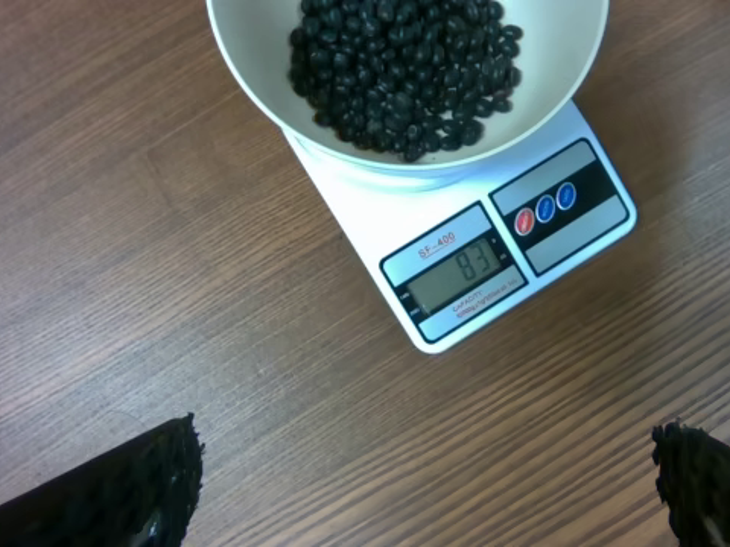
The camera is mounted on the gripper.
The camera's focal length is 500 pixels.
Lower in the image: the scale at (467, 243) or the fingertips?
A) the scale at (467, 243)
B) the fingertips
B) the fingertips
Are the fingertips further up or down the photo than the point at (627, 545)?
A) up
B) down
A) up
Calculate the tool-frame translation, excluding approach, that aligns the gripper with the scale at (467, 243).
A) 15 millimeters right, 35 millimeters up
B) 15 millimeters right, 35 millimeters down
B) 15 millimeters right, 35 millimeters down
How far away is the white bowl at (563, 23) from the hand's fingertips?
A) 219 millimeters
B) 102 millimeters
A) 219 millimeters
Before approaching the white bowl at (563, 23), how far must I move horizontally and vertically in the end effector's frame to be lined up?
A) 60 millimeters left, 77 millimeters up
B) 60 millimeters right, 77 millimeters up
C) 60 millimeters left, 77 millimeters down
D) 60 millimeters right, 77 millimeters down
B) 60 millimeters right, 77 millimeters up
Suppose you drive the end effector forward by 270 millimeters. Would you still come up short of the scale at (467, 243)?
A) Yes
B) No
B) No
